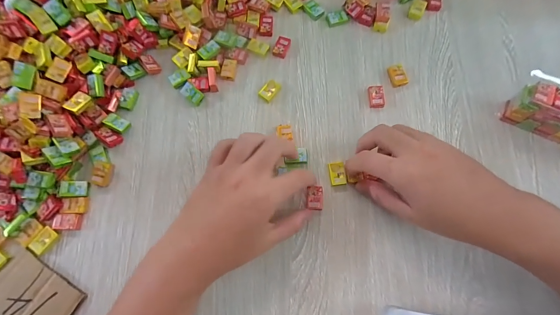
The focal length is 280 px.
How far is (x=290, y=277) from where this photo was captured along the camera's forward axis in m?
0.28

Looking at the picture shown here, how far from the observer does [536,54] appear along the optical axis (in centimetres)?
35.1

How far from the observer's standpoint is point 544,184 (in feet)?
0.99

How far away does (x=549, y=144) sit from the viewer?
1.032 feet

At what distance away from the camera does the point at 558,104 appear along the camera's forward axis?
281 mm

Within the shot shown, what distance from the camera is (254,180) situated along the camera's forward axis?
0.24 metres

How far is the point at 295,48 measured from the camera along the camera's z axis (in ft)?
1.17

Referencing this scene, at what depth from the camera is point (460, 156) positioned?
9.91 inches

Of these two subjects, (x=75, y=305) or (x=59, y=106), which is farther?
(x=59, y=106)

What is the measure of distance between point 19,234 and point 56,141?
0.11 meters

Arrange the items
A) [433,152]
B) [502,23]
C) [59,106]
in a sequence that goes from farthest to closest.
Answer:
[502,23] → [59,106] → [433,152]

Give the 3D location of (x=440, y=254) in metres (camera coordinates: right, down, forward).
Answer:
(0.165, 0.100, 0.284)

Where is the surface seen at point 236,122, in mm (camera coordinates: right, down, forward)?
(-52, -42, 332)

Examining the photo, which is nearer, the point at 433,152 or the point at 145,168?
the point at 433,152

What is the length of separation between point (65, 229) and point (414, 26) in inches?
19.06

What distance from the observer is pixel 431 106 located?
0.33 meters

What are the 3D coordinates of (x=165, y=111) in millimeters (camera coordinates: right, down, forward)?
(-140, -56, 337)

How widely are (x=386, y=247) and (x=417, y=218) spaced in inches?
2.33

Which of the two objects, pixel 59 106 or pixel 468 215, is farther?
pixel 59 106

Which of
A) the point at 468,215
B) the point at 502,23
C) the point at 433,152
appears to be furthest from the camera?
the point at 502,23

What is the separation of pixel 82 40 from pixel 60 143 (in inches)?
4.68

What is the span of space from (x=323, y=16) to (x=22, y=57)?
1.171ft

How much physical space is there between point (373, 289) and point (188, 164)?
0.24m
